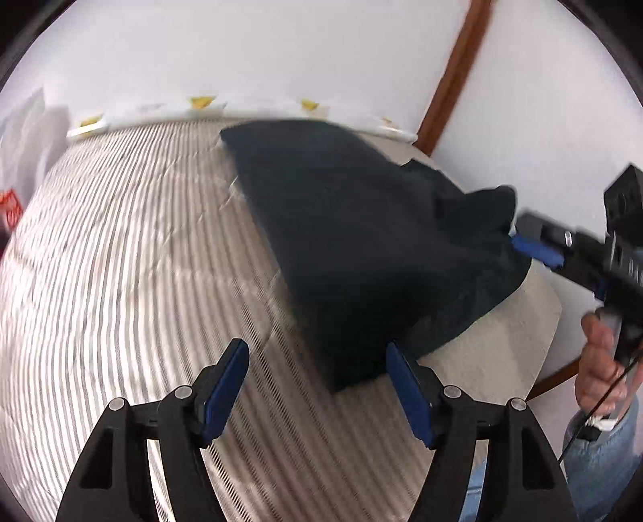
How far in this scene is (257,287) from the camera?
187mm

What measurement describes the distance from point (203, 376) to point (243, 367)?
29 mm

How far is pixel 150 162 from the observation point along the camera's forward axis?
0.26 m

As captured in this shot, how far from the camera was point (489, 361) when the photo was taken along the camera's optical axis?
0.20 metres

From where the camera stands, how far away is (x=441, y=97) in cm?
57.1

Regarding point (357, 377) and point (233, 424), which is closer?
point (233, 424)

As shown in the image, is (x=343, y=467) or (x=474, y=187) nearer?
(x=343, y=467)

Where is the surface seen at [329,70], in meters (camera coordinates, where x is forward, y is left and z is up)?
(0.445, -0.027, 0.510)

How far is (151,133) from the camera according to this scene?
1.025 feet

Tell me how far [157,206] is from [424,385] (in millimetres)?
271

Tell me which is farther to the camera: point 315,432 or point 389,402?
point 389,402

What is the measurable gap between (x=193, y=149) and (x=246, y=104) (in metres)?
0.21

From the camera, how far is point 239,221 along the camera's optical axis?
0.747ft

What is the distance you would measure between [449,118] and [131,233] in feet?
2.96

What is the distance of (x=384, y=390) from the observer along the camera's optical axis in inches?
6.29

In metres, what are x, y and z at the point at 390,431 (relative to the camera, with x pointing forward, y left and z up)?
(0.140, -0.049, -0.103)

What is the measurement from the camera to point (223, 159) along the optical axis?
0.981ft

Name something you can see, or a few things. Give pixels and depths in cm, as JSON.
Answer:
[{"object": "striped mattress", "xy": [121, 261], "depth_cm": 16.2}]
